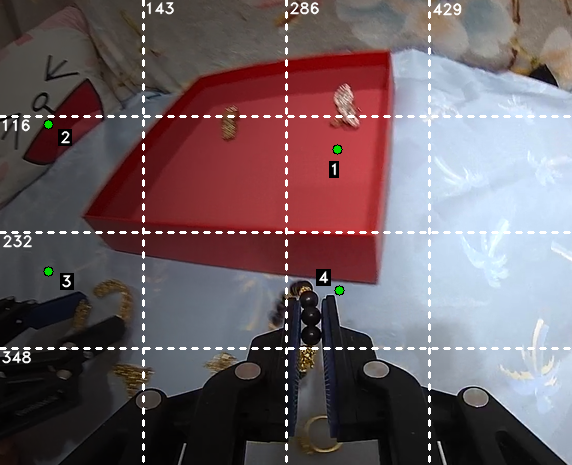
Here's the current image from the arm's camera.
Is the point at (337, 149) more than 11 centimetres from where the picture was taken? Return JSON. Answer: {"estimate": true}
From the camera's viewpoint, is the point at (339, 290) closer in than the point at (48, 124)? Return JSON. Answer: {"estimate": true}
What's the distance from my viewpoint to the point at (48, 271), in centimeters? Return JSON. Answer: {"estimate_cm": 27.3}
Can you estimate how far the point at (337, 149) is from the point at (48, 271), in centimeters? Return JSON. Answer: {"estimate_cm": 32.2}
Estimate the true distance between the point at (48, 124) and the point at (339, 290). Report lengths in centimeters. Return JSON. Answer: {"estimate_cm": 57.6}
